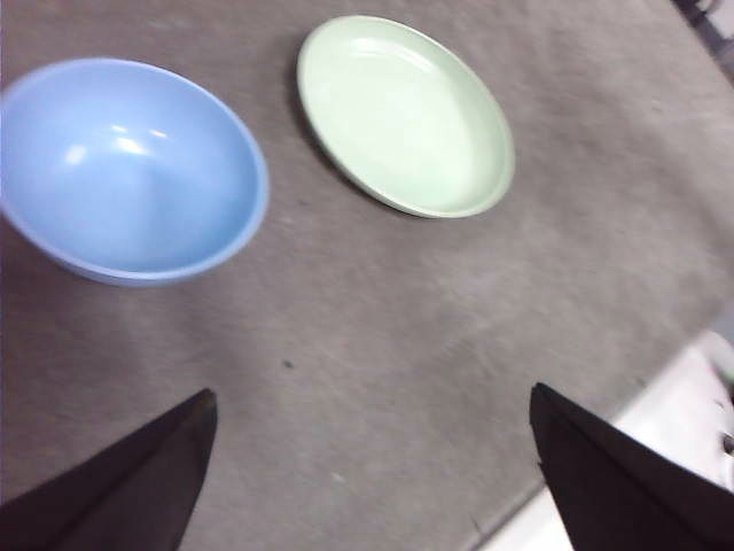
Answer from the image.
Q: What translation, sideways and vertical only, points the jaws at the plate located at 404,111 in centimeters? Number only. Positive means right and down.
A: (2.4, -4.6)
Q: How far away along the pointing direction is the bowl located at 124,167 from the gripper fingertips in centimeters? Number only.
A: 22.1
Q: What horizontal-and-vertical displacement aligns the gripper with the bowl located at 124,167 in centimeters? Number only. Use signs: + is right and down.
A: (-15.6, -2.1)
Q: What is the projected distance from the fingertips to the plate located at 404,111 along the approach direction in centimeters? Number only.
A: 38.1
